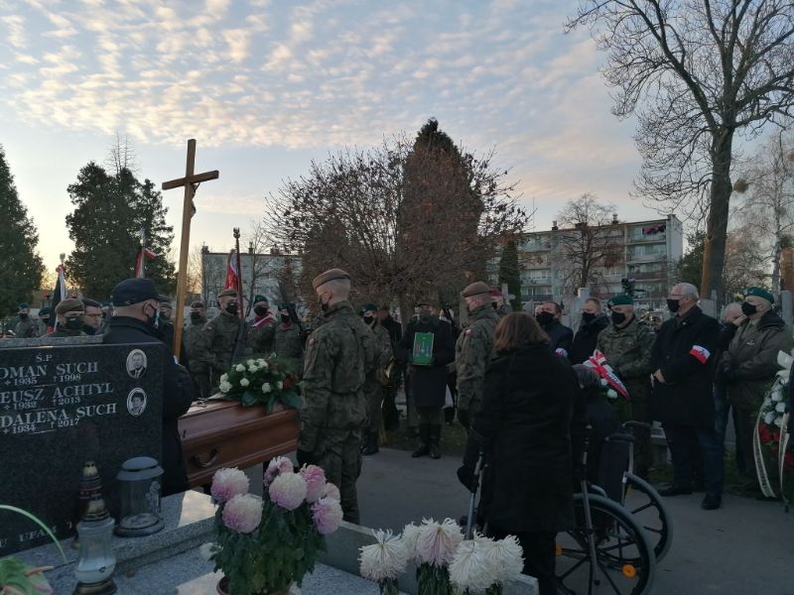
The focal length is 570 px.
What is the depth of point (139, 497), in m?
2.77
